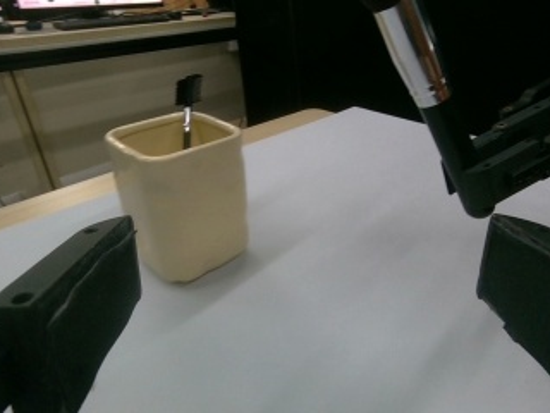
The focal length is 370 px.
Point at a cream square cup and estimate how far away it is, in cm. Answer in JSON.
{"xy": [183, 190], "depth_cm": 24.5}
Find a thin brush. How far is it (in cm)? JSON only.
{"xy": [189, 83], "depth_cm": 30.4}
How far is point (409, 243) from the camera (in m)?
0.33
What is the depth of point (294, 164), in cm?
47.8
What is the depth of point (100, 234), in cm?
8.0
